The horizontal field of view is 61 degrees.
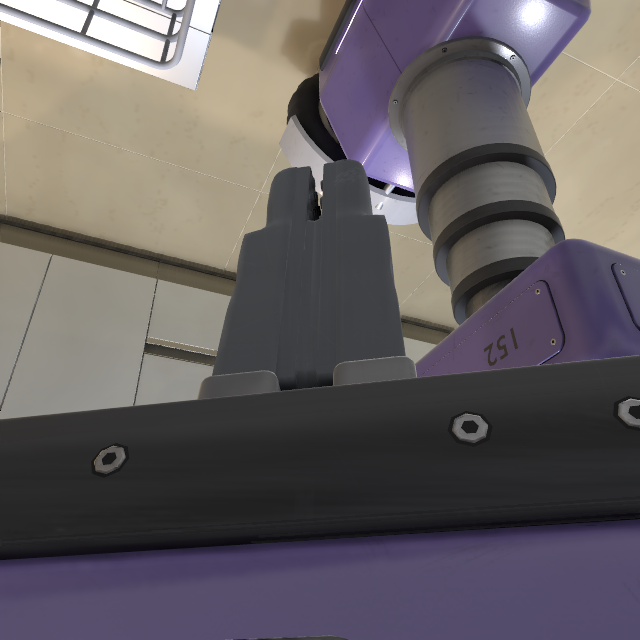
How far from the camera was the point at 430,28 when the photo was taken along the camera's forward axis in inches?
27.67

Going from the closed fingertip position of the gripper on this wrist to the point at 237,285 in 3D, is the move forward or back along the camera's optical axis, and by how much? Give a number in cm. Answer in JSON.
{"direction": "back", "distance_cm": 4.4}

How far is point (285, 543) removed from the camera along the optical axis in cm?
5.7

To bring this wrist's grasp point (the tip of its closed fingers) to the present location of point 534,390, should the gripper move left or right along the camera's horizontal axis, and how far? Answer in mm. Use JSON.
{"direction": "right", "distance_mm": 23}

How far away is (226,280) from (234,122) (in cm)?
55.3

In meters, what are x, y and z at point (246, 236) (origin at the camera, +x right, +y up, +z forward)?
(-0.016, 0.018, 0.120)

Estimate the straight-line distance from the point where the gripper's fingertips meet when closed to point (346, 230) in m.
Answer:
0.039

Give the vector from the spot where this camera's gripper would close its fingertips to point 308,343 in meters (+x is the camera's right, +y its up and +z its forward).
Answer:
(-0.004, -0.034, -0.058)

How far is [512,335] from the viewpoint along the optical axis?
13.55 inches

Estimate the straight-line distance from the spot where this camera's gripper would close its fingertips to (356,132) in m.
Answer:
0.754

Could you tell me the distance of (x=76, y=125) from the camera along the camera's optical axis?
4.000 feet

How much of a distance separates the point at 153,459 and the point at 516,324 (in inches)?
12.31

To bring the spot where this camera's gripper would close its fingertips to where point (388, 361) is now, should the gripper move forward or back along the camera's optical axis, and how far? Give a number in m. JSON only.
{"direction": "back", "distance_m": 0.068}

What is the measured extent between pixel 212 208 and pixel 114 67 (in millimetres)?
417

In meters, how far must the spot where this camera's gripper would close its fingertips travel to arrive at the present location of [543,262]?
0.230

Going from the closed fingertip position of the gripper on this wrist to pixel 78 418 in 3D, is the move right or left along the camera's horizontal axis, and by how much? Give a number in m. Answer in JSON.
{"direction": "left", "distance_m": 0.034}

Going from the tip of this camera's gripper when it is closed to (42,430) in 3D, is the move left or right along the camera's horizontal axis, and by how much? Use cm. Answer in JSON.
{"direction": "left", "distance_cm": 3.9}

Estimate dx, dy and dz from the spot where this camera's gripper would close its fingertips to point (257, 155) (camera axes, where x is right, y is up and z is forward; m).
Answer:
(-0.150, 0.361, 1.147)

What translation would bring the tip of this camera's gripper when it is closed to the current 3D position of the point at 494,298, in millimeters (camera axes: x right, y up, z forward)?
(118, -16, 223)

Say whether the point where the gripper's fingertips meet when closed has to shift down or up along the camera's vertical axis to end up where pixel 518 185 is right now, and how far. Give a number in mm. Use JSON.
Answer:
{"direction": "up", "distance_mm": 113}
